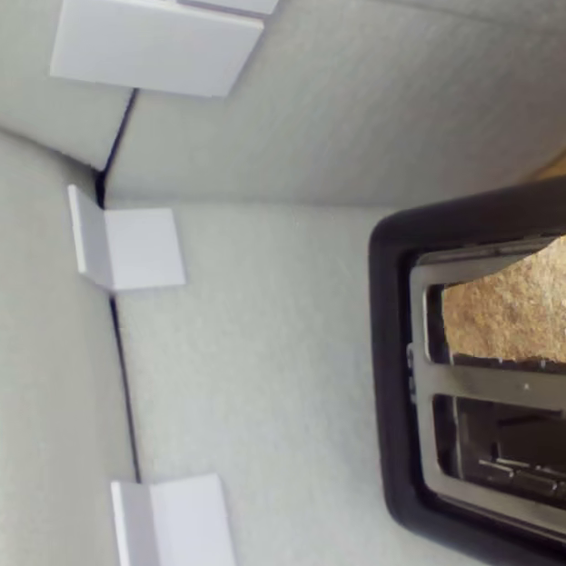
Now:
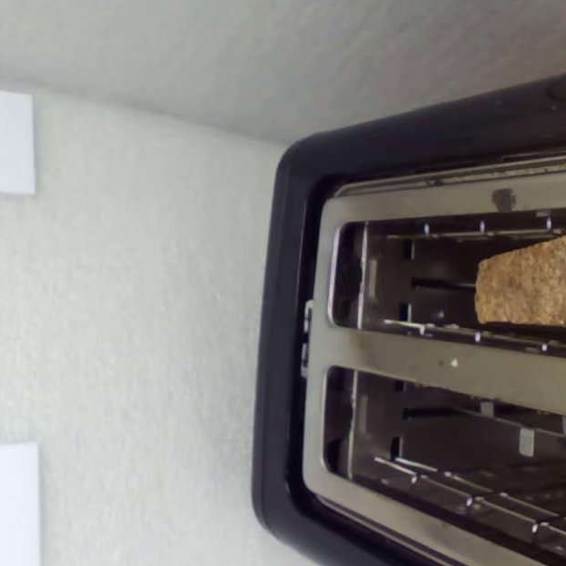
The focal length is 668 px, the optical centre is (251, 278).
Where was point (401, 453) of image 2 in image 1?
[500, 455]
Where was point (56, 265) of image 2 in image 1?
[208, 336]
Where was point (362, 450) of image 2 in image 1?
[469, 455]
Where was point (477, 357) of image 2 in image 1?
[543, 381]
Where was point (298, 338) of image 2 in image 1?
[404, 373]
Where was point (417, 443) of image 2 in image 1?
[512, 446]
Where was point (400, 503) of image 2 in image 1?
[502, 492]
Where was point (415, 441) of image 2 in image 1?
[510, 444]
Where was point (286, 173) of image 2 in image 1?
[378, 248]
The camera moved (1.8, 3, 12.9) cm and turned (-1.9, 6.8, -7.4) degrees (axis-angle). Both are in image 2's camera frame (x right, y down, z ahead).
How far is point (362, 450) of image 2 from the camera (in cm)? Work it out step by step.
In image 1: (469, 455)
Lens distortion: small
Without the rotation = (469, 455) rotated by (1.9, -6.8, 7.4) degrees = (361, 447)
Parallax in y = 447 - 450 = -3 px, too small to triangulate
Depth by eye ≈ 36.4 cm
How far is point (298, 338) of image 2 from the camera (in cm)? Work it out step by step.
In image 1: (404, 373)
Lens distortion: small
Without the rotation = (404, 373) rotated by (1.9, -6.8, 7.4) degrees = (310, 362)
Parallax in y = 362 - 338 = 24 px
Pixels from centre = 362 - 278 = 84 px
Depth = (focal length * move down - pixels from centre * move ahead) / parallax = (668 * 3 - 84 * 12.9) / 24 = (2004 - 1083.6) / 24 = 920.4 / 24 = 38.4 cm
